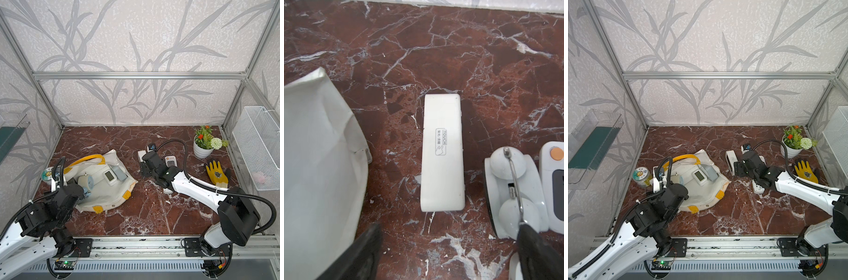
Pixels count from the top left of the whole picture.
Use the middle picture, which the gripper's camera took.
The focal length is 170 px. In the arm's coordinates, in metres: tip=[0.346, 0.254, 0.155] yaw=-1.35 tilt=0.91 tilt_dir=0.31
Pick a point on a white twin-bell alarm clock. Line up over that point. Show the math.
White twin-bell alarm clock: pixel (503, 191)
Spot straight below the gripper: (461, 225)
Gap right in the image ≈ 0.043 m
Gap up in the image ≈ 0.028 m
Image right, in the arm's axes = (cos(yaw), sin(yaw)) = (cos(-1.35), sin(-1.35)) = (0.219, -0.976)
Image up, in the arm's axes = (-sin(yaw), cos(yaw)) = (0.976, 0.219)
Move = gap right × image right + gap up × image up = 0.043 × (0.219, -0.976) + 0.028 × (0.976, 0.219) = (0.037, -0.036) m
Goal = tip + move = (0.346, 0.254) + (0.037, -0.036) = (0.383, 0.218) m
Length of the move = √(0.037² + (-0.036)²) = 0.052 m
Already lined up (within 0.02 m)? 0.052 ≥ 0.02, so no
